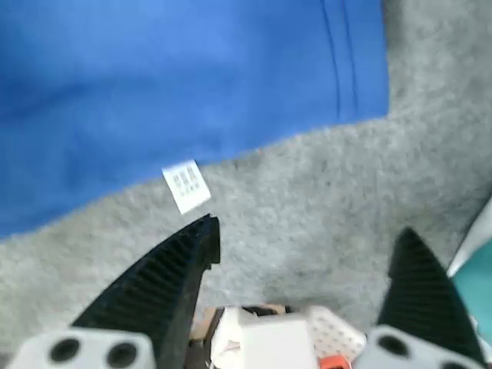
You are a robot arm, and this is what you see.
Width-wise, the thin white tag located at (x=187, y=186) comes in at 2 cm.
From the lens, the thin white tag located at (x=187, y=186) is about 17 cm away.
